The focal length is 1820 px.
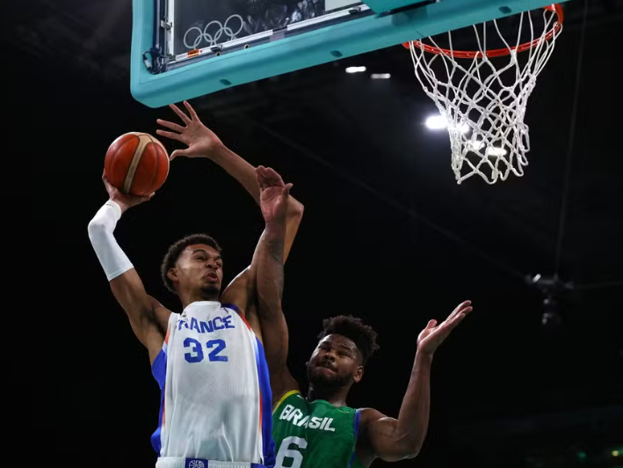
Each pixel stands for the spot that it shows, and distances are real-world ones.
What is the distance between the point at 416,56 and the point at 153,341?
7.20 ft

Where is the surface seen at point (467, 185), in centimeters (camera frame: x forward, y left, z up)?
(1816, -156, 49)

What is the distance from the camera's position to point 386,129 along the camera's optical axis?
17391 mm

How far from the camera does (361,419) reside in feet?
25.5

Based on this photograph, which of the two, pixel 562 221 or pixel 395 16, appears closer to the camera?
pixel 395 16

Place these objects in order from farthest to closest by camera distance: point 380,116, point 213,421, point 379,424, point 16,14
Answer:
point 380,116 → point 16,14 → point 379,424 → point 213,421

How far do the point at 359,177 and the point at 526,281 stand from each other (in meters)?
2.77

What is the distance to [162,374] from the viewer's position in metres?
6.31

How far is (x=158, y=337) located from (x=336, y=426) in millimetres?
1441

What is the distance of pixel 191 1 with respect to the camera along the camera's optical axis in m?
7.19

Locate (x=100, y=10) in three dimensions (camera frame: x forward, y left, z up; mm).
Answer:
(14281, 1654, 1748)

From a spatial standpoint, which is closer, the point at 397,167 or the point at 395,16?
the point at 395,16

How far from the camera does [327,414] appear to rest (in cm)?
775

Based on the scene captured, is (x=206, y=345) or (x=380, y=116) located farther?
(x=380, y=116)

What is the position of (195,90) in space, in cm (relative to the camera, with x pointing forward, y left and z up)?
(694, 44, 55)

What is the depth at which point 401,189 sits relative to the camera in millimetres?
18422

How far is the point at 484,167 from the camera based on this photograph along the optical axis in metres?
18.8

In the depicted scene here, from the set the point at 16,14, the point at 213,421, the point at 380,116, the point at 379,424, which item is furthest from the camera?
the point at 380,116

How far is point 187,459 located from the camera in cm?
591

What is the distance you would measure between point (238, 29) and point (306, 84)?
8995 millimetres

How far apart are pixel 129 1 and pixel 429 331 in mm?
7359

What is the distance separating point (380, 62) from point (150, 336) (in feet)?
30.9

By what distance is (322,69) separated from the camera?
50.9ft
